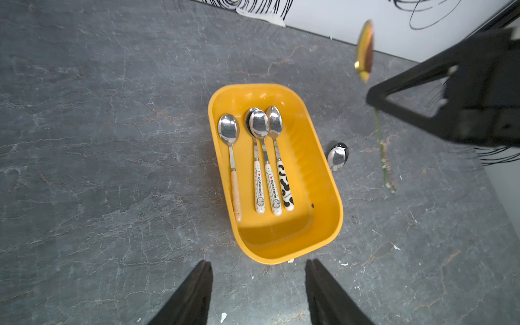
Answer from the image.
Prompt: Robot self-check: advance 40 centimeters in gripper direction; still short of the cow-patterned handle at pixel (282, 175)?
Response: no

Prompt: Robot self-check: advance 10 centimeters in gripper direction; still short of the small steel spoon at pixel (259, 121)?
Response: yes

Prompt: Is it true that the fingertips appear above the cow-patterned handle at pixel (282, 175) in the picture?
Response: No.

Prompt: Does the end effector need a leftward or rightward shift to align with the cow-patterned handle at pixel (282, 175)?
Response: The cow-patterned handle at pixel (282, 175)? right.

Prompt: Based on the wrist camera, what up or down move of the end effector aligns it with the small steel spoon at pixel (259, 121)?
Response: Offset is 0.6 centimeters up.

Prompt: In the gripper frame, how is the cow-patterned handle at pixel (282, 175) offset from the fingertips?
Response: The gripper should go 4.2 centimeters right, 7.1 centimeters down and 21.2 centimeters forward.

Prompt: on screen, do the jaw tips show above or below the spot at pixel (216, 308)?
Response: The jaw tips appear above the spot at pixel (216, 308) in the shot.

